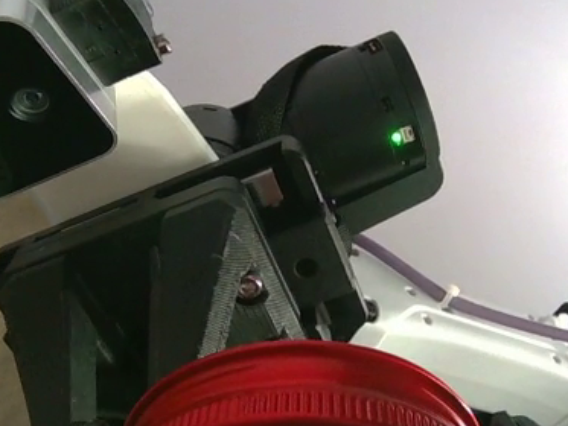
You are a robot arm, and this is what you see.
Which is the closer of the two, point (x=267, y=419) or point (x=483, y=286)? Answer: point (x=267, y=419)
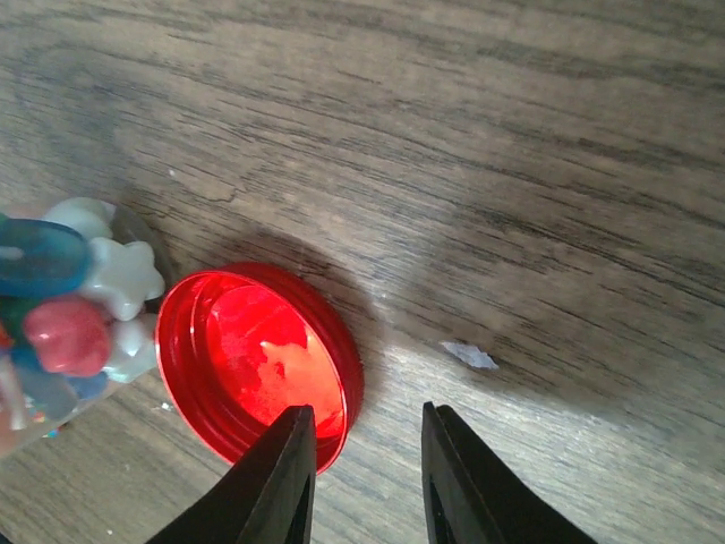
Which is the closer of the two, point (x=162, y=219) or point (x=630, y=331)? Answer: point (x=630, y=331)
